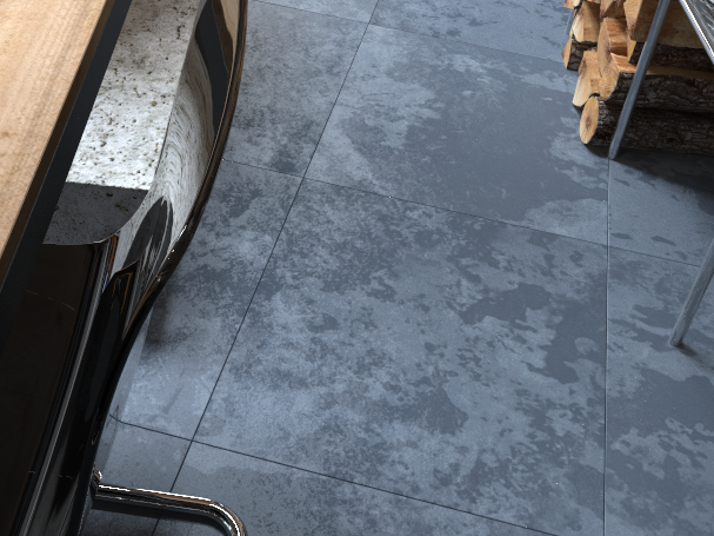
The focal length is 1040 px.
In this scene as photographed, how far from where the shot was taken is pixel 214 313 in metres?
1.73

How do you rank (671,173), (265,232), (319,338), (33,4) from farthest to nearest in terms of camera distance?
(671,173) > (265,232) > (319,338) > (33,4)

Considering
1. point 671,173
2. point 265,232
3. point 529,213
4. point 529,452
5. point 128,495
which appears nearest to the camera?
point 128,495

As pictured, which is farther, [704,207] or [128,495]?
[704,207]

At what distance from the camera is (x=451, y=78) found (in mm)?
2439

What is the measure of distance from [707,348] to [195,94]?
1.26 metres

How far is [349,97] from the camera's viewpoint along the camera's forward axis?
2.32 m

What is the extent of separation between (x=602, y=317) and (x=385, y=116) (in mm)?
695

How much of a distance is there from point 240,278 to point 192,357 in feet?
0.68

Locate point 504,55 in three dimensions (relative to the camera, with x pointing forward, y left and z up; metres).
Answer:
(2.56, -0.36, 0.52)

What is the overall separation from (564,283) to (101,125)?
87 cm

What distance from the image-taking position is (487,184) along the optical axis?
2.13 m

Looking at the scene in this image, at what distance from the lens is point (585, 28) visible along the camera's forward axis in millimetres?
2436

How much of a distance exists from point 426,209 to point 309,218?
24 cm

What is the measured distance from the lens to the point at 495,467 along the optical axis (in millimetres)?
1570

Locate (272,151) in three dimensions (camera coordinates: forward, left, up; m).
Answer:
(2.12, 0.17, 0.24)

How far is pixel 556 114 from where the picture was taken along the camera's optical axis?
7.78ft

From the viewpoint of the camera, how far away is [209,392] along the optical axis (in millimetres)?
1600

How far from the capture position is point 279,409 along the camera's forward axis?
5.23 ft

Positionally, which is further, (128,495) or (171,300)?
(171,300)

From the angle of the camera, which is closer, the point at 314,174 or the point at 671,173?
the point at 314,174

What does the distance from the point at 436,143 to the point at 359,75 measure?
0.30 metres

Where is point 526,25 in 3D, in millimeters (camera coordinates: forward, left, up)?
(2700, -436, 625)
